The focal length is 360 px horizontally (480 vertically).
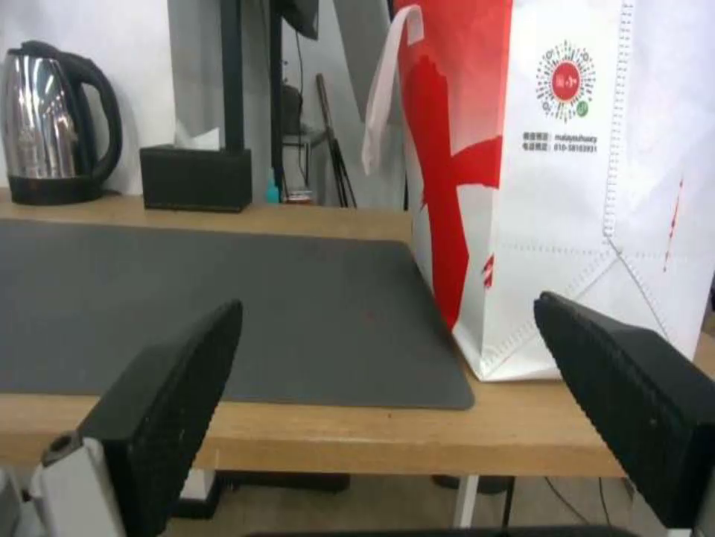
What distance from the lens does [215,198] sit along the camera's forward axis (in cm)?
77.5

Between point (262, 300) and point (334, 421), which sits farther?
point (262, 300)

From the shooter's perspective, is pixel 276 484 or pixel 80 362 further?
pixel 276 484

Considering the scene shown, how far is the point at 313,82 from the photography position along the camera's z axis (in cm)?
276.9

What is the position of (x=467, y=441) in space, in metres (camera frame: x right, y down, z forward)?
(0.078, 0.091, 0.262)

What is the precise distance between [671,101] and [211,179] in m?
0.732

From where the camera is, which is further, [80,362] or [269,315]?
[269,315]

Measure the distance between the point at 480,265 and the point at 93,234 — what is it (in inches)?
24.43

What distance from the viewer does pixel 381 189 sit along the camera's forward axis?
3.005 m

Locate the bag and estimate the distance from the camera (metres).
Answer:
[566,187], 0.281 metres

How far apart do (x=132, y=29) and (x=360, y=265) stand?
67.3cm

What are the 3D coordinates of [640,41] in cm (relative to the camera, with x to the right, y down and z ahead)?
(20.5, -12.5, 26.4)

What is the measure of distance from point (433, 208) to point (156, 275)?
0.365 metres

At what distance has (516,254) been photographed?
29.4cm

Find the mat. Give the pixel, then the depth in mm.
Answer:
[208,298], 431 mm

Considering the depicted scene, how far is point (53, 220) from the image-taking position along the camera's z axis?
66.1 centimetres

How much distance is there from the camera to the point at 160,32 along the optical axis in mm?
794

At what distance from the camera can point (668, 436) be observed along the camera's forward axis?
73 mm

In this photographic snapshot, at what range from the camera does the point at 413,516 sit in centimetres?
123.2
